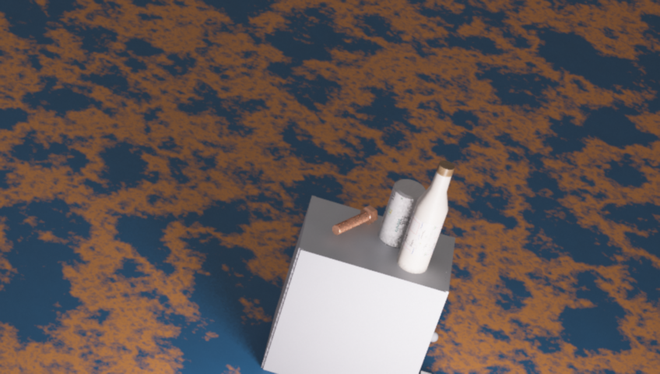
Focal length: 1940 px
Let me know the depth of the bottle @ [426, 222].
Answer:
360 centimeters
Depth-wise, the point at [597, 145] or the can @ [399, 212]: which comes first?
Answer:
the can @ [399, 212]
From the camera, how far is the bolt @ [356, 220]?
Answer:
372 centimeters
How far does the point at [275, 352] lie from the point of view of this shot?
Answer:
377 centimeters
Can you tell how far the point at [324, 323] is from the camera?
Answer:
371 centimeters
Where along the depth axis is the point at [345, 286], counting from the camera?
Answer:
366 centimeters
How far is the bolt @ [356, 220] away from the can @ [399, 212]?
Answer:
10 centimeters
